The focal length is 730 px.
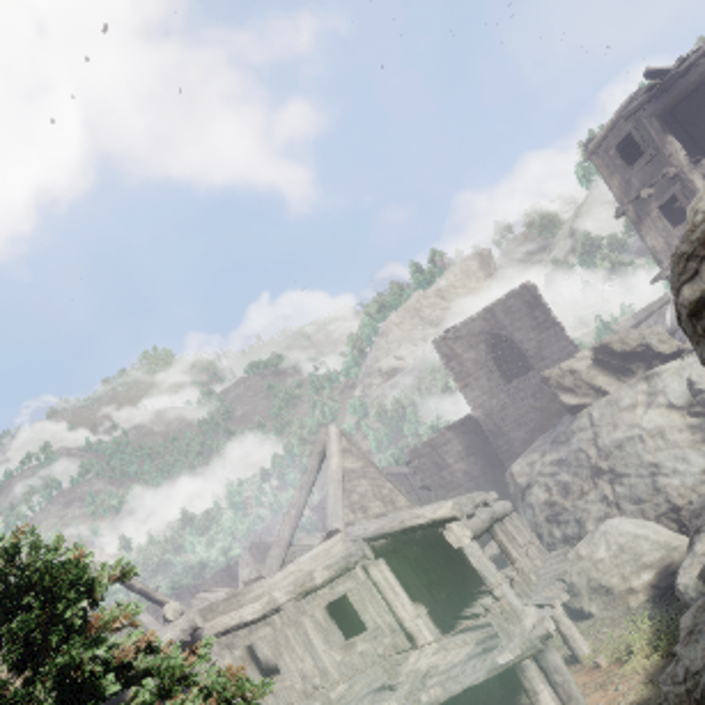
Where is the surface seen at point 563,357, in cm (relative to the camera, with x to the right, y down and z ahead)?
(1044, 58, 4092)

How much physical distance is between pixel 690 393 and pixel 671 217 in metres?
10.8

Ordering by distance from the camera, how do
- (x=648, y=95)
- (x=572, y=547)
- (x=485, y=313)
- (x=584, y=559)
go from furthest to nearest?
(x=485, y=313) > (x=648, y=95) > (x=572, y=547) > (x=584, y=559)

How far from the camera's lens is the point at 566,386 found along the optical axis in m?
27.3

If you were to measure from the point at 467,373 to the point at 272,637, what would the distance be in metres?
27.6

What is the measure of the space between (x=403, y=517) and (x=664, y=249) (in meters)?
17.7

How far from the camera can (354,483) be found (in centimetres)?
2011

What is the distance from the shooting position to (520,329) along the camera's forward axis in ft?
137

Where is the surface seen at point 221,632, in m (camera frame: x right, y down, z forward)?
(-3.22, 6.90, 17.05)

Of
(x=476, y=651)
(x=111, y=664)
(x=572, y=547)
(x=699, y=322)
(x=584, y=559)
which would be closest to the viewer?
(x=699, y=322)

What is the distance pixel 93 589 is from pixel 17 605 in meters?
0.90

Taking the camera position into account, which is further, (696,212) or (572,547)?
(572,547)

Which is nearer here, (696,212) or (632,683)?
(696,212)

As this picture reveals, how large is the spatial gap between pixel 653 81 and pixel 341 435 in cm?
1658

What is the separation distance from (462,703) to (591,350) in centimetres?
1496

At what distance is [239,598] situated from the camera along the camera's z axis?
17079 mm

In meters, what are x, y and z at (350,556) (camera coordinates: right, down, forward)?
(-0.13, 4.66, 16.36)

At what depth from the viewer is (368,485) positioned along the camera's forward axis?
2114cm

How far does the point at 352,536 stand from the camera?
1654 cm

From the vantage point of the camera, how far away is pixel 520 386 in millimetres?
41522

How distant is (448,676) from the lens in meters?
13.3

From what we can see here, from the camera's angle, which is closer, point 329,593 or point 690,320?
point 690,320

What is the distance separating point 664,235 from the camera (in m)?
29.3
